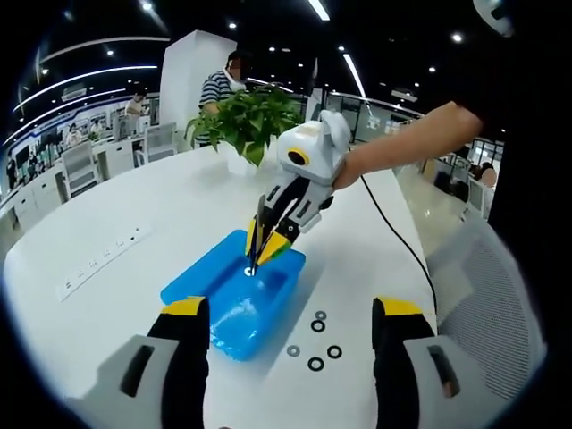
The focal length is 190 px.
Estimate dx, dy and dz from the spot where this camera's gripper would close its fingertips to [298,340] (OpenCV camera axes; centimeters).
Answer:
(0.7, 9.5, 8.1)

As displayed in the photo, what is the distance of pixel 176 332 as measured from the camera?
2.37 inches

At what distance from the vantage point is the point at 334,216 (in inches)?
18.69

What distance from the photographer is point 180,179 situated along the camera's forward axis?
1.943 feet

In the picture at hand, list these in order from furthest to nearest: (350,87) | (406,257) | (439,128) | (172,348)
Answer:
1. (350,87)
2. (406,257)
3. (439,128)
4. (172,348)

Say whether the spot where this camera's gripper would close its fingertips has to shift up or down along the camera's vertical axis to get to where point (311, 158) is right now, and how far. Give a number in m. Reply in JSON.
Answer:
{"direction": "up", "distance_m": 0.120}

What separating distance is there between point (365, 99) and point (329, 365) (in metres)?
6.543

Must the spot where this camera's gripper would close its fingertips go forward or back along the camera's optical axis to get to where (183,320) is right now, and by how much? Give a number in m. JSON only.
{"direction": "back", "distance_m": 0.045}

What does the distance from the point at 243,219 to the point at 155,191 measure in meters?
0.348

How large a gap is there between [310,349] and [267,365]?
0.055 meters

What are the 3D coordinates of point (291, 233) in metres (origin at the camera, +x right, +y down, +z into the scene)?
(0.002, 0.022, 0.225)

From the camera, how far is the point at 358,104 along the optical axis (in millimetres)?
5043

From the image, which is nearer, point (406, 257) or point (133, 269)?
point (133, 269)

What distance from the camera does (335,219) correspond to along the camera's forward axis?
18.30 inches

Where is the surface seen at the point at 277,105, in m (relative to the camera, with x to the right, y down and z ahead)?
(-0.042, -0.357, 0.542)

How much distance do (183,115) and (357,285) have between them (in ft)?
10.595

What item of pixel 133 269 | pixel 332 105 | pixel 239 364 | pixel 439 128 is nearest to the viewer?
pixel 239 364

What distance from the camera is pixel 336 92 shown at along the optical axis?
16.472ft

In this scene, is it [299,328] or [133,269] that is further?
[133,269]

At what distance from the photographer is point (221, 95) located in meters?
1.120

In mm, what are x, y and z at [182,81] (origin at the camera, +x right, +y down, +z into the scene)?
(-1716, -2134, 2087)

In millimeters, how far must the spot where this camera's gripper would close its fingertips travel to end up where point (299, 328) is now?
130

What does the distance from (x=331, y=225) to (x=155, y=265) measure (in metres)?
0.380

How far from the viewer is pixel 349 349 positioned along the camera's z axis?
18.5 cm

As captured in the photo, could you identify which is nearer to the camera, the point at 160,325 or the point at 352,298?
the point at 160,325

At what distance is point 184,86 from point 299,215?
324.5 centimetres

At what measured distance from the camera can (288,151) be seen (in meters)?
0.206
